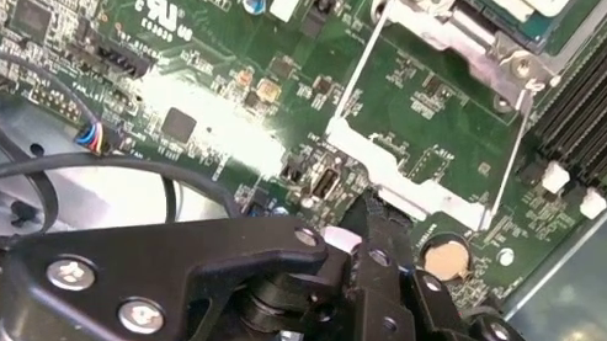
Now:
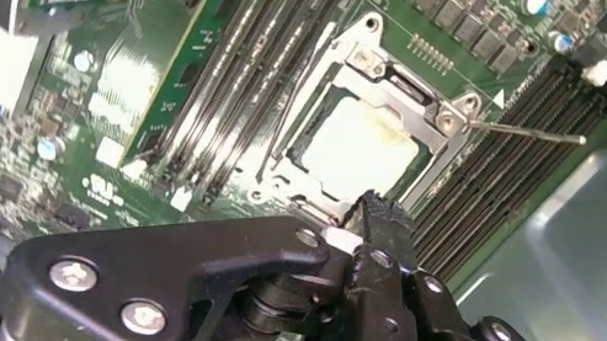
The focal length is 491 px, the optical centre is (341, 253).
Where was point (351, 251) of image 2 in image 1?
moved
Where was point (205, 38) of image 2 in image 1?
out of view
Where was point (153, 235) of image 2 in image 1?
on the gripper
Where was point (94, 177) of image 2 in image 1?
out of view
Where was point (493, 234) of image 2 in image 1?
out of view
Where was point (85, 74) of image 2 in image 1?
out of view
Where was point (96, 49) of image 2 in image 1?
out of view
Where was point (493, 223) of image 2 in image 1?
out of view
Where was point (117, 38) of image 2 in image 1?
out of view
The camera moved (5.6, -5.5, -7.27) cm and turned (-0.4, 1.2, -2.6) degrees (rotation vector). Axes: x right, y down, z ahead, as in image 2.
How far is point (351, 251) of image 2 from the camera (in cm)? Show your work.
Match in image 1: it moved, so can't triangulate
Depth ≈ 12.9 cm
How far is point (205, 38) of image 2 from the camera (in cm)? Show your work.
Match in image 1: out of view, so can't triangulate
Depth ≈ 18.8 cm
